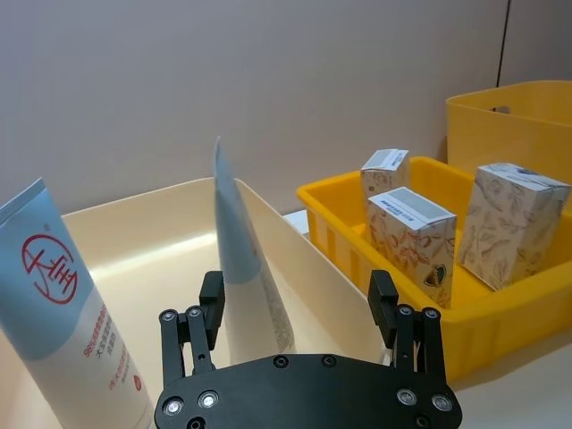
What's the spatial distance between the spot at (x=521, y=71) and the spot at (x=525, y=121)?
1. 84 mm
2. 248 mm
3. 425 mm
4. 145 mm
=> 2.
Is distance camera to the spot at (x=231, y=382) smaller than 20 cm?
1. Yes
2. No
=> 1.
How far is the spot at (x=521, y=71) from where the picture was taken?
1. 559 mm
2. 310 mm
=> 1.
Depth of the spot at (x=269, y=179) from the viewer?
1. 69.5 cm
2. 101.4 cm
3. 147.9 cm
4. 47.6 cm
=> 4.
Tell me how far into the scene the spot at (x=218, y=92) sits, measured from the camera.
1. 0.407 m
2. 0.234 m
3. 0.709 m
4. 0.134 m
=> 1.
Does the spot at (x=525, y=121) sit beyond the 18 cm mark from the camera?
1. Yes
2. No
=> 1.
